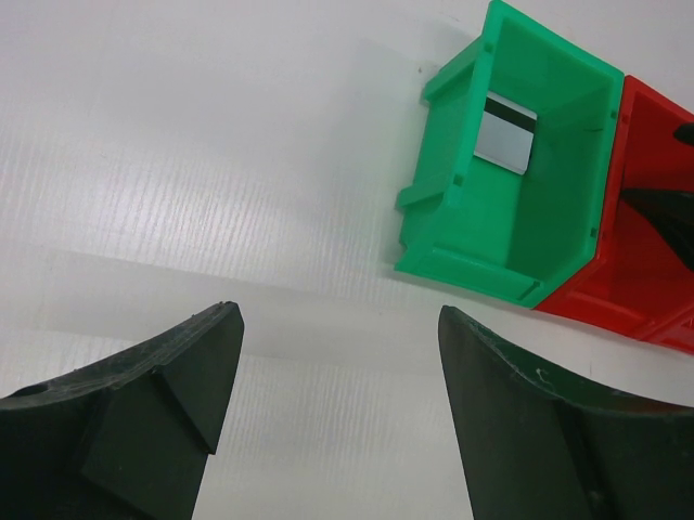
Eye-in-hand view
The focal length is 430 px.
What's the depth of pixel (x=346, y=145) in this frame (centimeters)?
about 31.6 cm
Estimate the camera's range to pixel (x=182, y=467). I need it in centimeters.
about 9.9 cm
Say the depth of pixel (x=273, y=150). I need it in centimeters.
about 29.8 cm
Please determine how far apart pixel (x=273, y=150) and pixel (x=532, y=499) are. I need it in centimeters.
about 27.1 cm
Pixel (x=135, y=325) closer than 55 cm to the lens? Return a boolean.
true
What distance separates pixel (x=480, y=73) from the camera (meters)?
about 0.260 m
